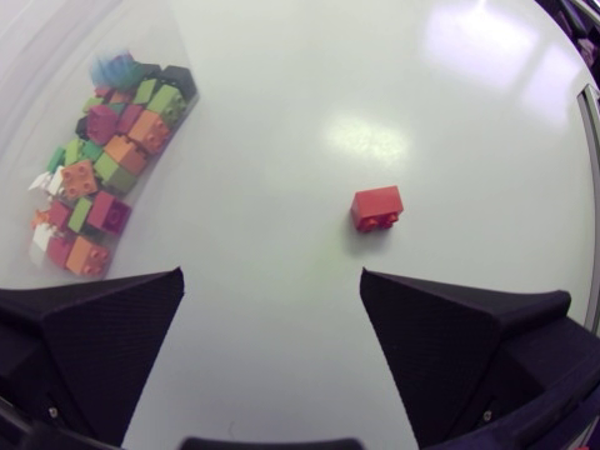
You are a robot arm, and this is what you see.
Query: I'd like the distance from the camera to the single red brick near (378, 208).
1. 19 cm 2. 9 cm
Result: 1
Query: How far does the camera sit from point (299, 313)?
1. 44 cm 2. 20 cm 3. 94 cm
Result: 2
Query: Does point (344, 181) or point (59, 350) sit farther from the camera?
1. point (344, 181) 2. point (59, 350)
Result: 1
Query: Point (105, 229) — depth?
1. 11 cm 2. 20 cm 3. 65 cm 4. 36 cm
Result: 2
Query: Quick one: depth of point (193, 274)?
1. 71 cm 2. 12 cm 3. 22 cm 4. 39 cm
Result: 3
